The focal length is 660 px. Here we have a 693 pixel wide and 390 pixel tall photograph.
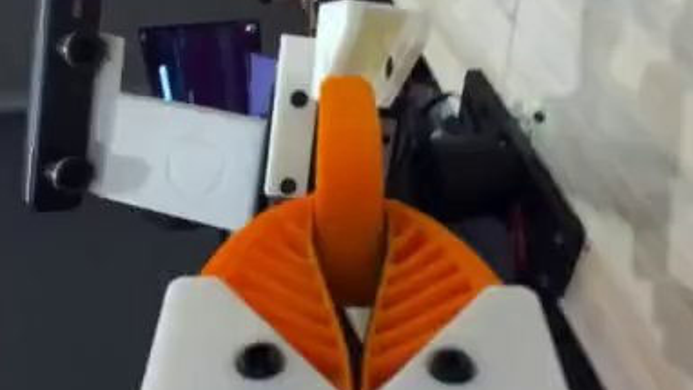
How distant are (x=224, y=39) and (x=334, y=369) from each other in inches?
85.51

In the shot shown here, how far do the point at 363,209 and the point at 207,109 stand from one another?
0.546 feet

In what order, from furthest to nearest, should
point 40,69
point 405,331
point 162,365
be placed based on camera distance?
point 40,69, point 405,331, point 162,365

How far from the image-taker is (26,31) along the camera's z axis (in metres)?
3.499

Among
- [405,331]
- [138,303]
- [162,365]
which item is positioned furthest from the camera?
[138,303]

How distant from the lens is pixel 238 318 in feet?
0.502

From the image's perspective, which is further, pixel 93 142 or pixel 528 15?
pixel 528 15

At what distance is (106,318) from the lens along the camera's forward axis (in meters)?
2.637

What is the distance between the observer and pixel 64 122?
0.331 metres

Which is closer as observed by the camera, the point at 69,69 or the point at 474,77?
the point at 69,69

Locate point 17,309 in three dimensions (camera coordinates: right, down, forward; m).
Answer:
(-1.307, 0.454, 2.631)

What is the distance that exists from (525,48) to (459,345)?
0.368 metres

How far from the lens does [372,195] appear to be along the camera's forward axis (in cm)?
18.5

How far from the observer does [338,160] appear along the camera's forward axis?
188 millimetres

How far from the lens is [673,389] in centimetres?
34.2

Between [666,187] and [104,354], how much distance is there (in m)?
2.487

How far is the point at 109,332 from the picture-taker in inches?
101.53

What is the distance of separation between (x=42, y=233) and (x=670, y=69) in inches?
121.74

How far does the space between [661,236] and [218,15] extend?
12.420 ft

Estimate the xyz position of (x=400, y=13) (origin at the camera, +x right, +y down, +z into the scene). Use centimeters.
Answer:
(2.0, -6.7, 24.5)

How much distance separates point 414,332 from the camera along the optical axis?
15.6 cm

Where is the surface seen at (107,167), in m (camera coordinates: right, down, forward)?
(-0.122, -0.014, 0.338)

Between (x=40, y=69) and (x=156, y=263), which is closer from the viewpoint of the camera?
(x=40, y=69)
